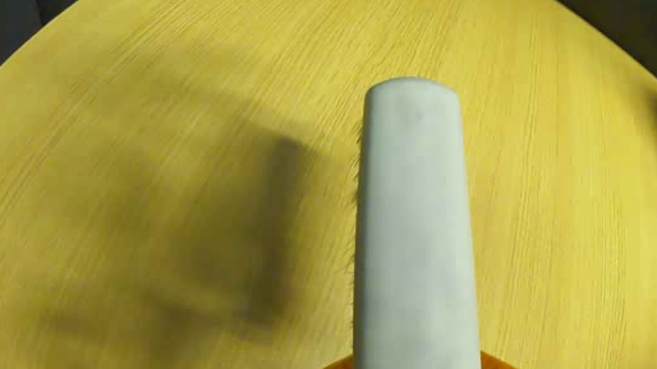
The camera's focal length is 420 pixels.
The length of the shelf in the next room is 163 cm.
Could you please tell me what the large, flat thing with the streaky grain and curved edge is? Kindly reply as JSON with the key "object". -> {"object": "wooden tabletop"}
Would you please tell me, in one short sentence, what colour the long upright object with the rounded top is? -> It is a pale whitish grey.
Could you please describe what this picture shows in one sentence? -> A pale, long object with a rounded end and bristle-like fringing along its left side stands out against a yellowish wood-grain tabletop, with a bit of orange at the bottom and a soft shadow to the left.
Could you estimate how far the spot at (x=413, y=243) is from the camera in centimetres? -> 12.1
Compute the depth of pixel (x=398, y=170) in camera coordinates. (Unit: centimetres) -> 13.4
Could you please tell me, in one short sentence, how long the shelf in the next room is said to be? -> The shelf in the next room is 163 cm long.
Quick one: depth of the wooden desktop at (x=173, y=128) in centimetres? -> 25.9
